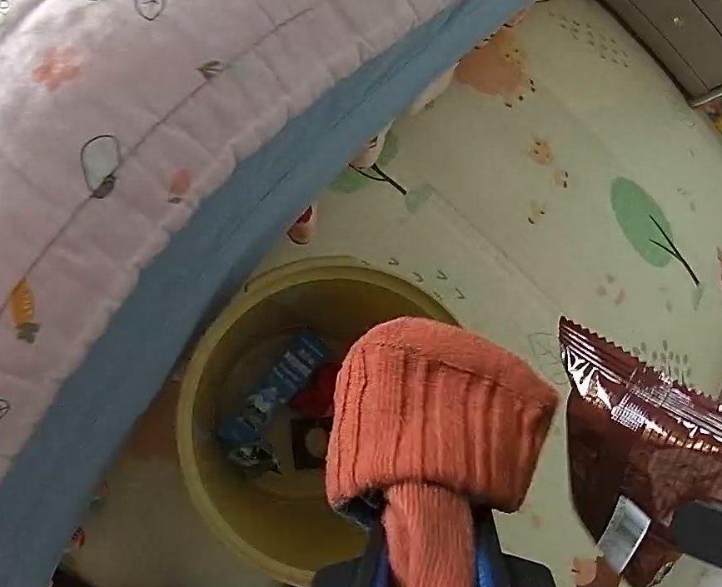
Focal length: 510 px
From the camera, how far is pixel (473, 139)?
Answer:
Looks like 815 millimeters.
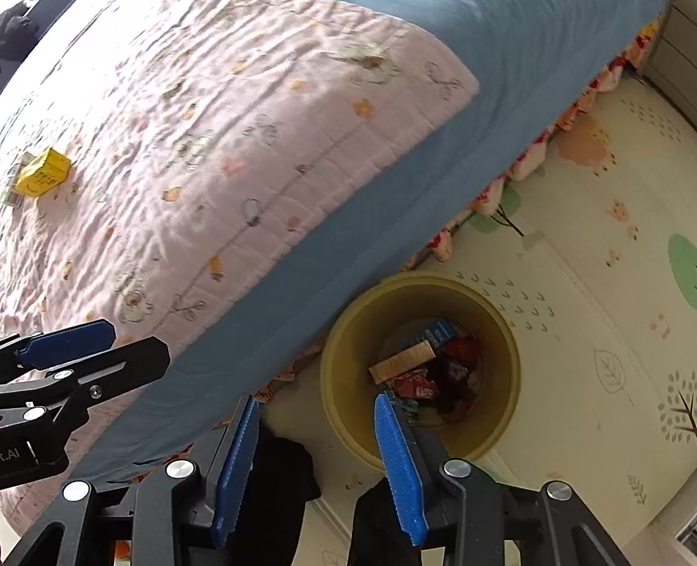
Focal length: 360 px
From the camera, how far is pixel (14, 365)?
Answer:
Looks like 118 millimeters.
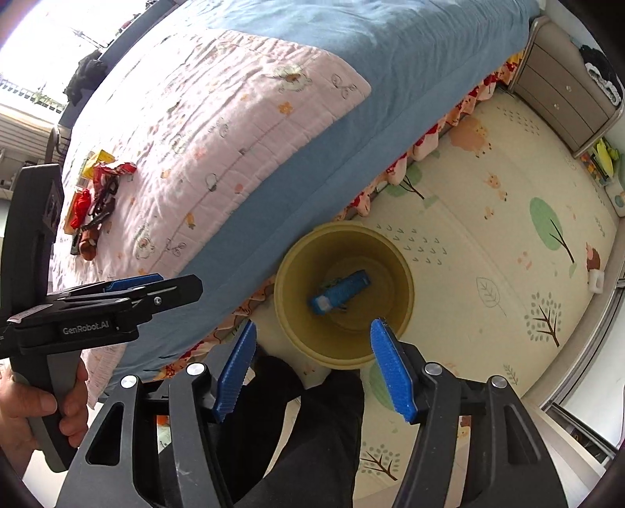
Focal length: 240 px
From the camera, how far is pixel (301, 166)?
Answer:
Looks like 330 millimeters.
